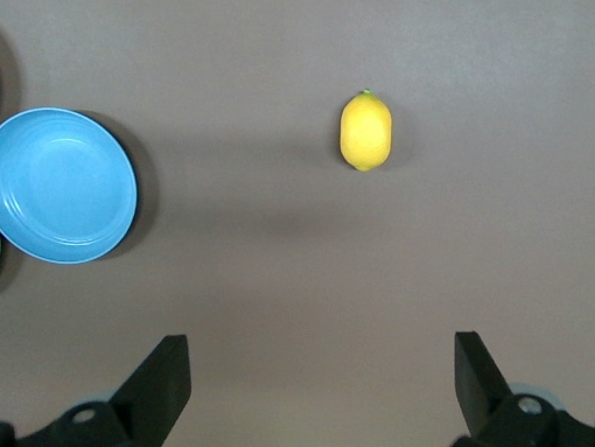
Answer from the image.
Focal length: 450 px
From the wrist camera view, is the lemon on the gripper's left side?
no
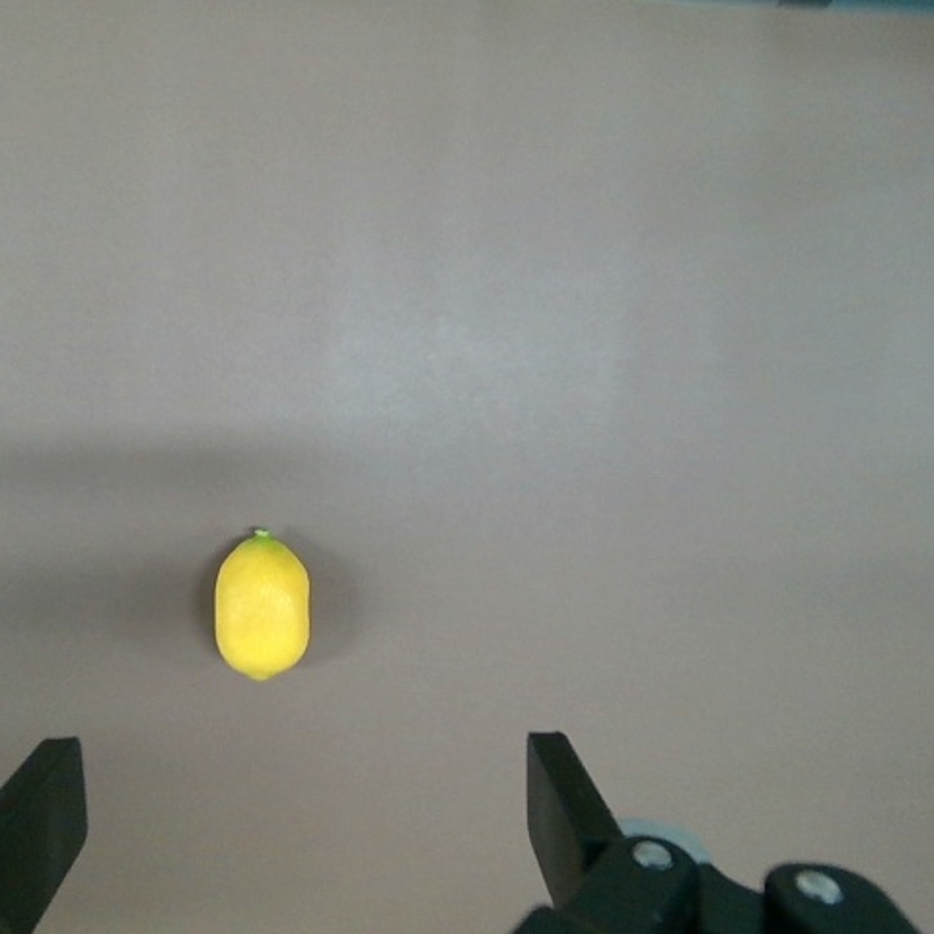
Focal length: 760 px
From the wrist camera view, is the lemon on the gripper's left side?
yes
